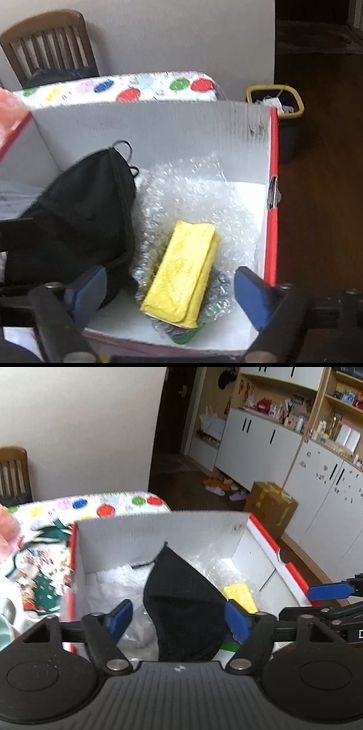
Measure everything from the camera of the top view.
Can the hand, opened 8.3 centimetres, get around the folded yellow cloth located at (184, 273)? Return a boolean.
True

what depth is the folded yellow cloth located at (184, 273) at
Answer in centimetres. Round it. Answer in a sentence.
The depth of the folded yellow cloth located at (184, 273) is 23 centimetres.

